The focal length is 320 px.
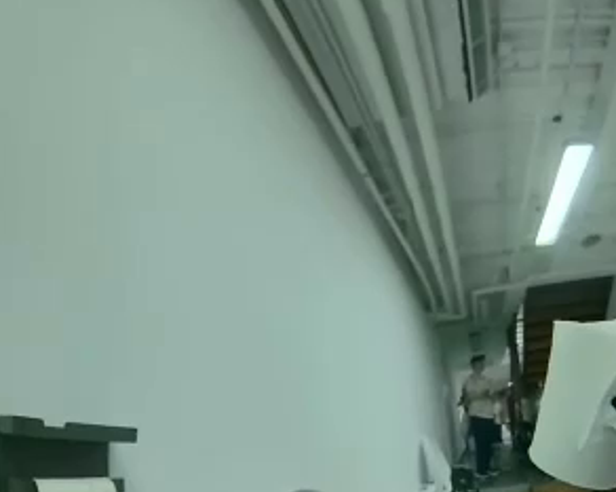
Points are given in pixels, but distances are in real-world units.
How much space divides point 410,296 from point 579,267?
229.3cm

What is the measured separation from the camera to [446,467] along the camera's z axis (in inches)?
80.14

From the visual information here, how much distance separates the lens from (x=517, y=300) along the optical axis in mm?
3451

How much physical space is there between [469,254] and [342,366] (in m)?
2.450

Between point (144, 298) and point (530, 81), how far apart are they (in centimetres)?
214.9

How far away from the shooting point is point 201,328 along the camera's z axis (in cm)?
70.3

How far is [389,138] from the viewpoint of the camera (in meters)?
1.736

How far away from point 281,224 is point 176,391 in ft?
2.208

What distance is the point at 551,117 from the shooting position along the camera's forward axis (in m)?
1.747

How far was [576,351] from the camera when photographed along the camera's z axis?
0.165 metres

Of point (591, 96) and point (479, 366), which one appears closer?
point (591, 96)

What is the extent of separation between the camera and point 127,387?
0.505m

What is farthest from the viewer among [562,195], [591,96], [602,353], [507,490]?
[507,490]

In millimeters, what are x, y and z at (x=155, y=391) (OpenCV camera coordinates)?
(-292, 243, 547)

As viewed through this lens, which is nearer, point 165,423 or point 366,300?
point 165,423

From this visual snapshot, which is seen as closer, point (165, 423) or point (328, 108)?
point (165, 423)

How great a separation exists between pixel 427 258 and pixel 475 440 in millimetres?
2510

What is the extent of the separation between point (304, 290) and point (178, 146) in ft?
2.050

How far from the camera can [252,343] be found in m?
0.836

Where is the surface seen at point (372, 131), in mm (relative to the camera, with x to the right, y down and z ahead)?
(332, -648, 1818)

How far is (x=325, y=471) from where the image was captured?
915 mm

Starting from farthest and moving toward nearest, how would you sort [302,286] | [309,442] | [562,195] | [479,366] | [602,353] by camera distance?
[479,366], [562,195], [302,286], [309,442], [602,353]

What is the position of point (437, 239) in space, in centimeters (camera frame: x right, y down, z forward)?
(105.9, -8.9, 255.3)
